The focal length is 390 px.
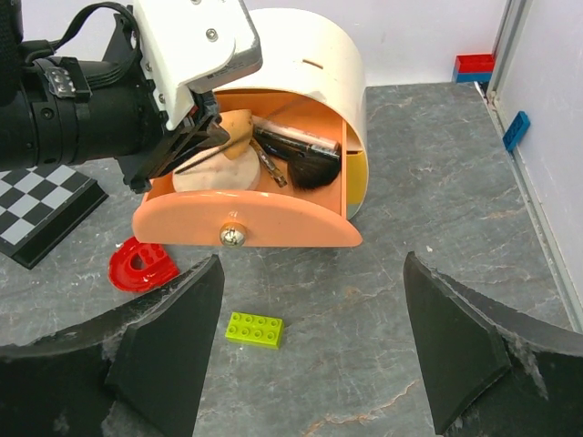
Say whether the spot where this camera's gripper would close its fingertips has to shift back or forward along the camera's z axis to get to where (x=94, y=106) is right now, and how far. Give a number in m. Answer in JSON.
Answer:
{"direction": "forward", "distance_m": 0.073}

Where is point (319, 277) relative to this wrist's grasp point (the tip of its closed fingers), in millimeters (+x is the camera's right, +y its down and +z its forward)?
(30, 61, 374)

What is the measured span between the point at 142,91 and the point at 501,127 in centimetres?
67.1

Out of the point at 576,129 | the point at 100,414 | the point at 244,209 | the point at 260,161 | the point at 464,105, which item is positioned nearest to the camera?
the point at 100,414

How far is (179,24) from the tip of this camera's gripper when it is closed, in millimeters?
138

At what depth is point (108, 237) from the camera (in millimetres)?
616

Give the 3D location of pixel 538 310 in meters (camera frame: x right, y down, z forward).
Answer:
(0.299, 0.112, 0.454)

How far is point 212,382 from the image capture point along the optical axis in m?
0.461

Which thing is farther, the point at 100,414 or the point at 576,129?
the point at 576,129

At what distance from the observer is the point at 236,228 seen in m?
0.335

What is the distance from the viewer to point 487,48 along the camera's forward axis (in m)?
0.706

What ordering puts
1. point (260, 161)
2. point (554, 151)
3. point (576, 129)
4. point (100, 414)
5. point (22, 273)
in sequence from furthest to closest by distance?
point (22, 273) → point (554, 151) → point (576, 129) → point (260, 161) → point (100, 414)

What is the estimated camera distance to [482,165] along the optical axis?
60.1 cm

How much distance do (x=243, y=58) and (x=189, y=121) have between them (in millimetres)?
55

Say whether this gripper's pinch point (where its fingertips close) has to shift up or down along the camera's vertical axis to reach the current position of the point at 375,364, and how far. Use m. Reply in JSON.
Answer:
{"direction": "down", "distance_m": 0.151}

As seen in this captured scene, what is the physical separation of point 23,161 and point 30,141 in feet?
0.042

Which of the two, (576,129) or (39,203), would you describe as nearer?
(576,129)

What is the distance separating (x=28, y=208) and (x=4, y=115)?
503 mm

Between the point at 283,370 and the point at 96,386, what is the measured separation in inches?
16.51

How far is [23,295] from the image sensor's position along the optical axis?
0.574 meters

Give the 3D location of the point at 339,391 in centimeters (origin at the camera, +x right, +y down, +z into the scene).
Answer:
(5.4, 19.3, 43.4)

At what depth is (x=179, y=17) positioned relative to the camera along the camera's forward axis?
0.197m

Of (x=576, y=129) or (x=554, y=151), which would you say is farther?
(x=554, y=151)

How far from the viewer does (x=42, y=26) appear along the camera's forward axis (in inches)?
29.26

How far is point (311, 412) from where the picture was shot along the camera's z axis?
1.396 feet

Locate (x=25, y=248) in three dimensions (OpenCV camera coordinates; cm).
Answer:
(-37.8, 4.2, 58.3)

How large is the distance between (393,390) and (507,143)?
484 mm
